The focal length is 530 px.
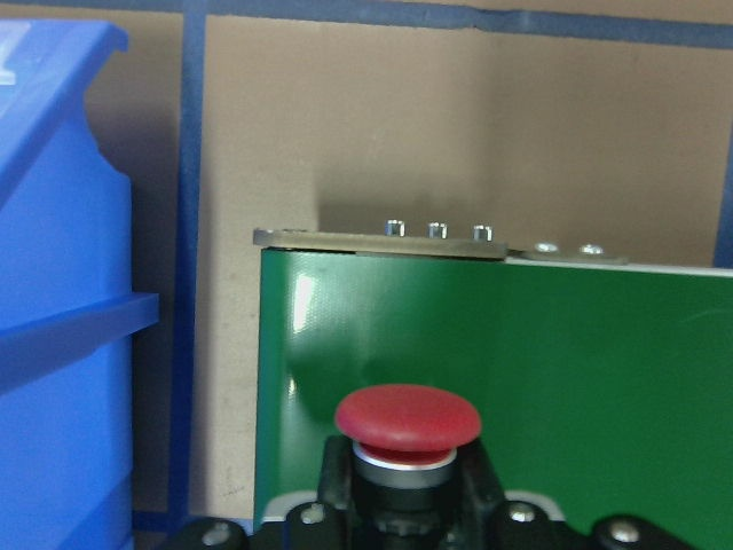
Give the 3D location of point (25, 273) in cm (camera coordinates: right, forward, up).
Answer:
(-10.0, 15.5, 0.1)

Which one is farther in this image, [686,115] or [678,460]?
[686,115]

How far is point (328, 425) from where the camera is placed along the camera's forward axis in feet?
0.57

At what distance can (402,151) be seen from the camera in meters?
0.23

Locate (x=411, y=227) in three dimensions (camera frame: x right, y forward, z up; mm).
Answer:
(19, 236, 22)

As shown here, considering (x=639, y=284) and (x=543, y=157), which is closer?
(x=639, y=284)

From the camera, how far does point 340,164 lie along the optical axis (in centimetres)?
23.4

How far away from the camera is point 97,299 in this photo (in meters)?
0.20

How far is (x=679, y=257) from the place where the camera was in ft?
0.77

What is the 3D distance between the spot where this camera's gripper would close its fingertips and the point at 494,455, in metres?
0.03

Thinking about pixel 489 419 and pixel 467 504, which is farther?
pixel 489 419

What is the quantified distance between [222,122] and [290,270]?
0.329 feet

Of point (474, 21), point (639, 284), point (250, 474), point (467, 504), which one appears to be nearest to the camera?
point (467, 504)

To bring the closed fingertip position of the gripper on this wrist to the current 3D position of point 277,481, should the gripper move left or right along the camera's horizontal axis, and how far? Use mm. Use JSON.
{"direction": "left", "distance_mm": 43}

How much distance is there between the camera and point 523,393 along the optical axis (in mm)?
172

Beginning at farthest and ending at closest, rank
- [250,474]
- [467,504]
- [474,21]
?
[250,474] > [474,21] > [467,504]

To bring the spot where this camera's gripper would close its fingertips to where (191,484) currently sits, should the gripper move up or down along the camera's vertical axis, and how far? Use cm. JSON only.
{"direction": "down", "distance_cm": 4.1}

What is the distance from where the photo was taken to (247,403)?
0.25 meters

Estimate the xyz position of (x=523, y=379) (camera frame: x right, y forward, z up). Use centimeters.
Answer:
(5.0, 17.1, -3.3)

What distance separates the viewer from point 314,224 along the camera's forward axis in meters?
0.24

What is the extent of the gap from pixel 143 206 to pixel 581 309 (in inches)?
7.35

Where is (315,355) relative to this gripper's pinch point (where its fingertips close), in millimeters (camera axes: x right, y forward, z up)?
(-30, 11, 32)

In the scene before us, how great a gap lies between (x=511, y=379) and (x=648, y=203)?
11.8 cm

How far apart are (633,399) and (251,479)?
0.17 m

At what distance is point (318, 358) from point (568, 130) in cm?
14.8

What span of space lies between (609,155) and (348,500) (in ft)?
0.61

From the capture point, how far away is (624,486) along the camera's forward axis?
0.574 ft
